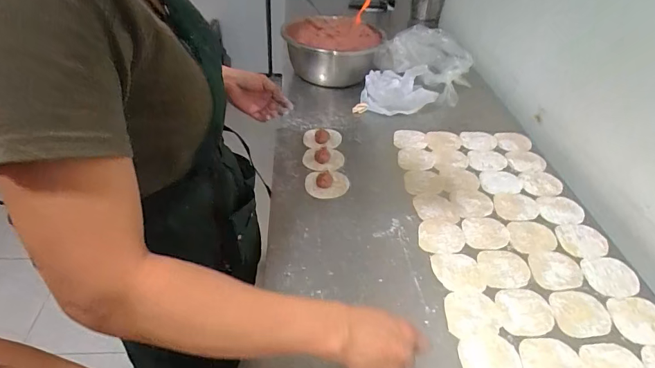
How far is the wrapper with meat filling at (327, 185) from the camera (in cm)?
77.4
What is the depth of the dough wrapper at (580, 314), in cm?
58.2
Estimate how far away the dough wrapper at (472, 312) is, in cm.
57.2
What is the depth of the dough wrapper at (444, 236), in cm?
68.7
